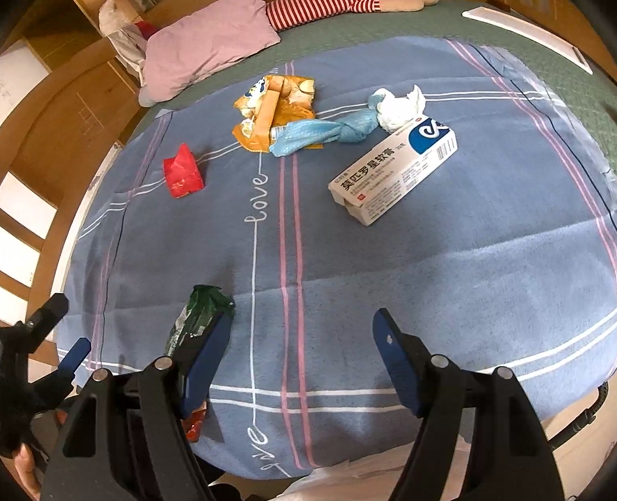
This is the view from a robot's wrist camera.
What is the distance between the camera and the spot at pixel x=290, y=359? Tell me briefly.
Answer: Its depth is about 16.8 centimeters.
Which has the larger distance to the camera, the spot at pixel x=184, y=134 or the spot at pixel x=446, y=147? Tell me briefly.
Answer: The spot at pixel x=184, y=134, it's more distant.
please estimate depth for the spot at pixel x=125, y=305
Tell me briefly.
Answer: 25.5 centimeters, roughly.
